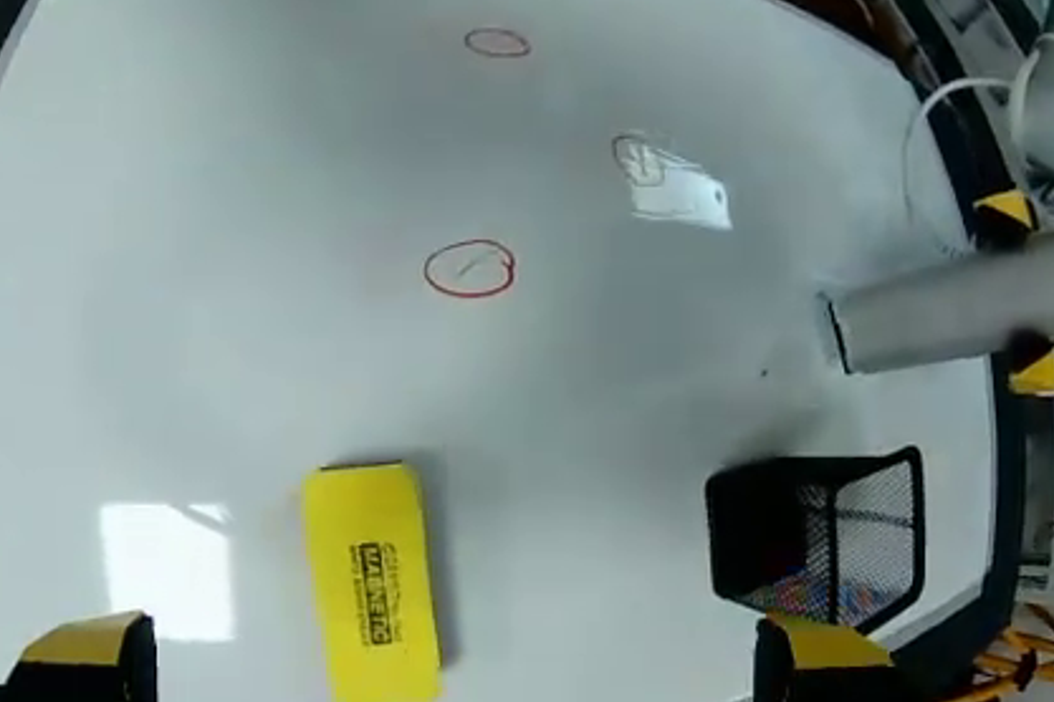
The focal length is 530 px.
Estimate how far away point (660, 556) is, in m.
0.257
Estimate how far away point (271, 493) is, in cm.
23.3
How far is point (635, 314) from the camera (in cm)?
26.8
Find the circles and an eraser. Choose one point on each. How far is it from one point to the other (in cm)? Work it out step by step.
Circles: pixel (468, 271), depth ≈ 25.7 cm
Eraser: pixel (370, 582), depth ≈ 21.0 cm
Gap in the image plane ≈ 14.5 cm
Depth gap = 25.7 − 21.0 = 4.7 cm
Straight-line distance = √(gap in the image plane² + depth gap²) = √(14.5² + 4.7²) = 15.2 cm
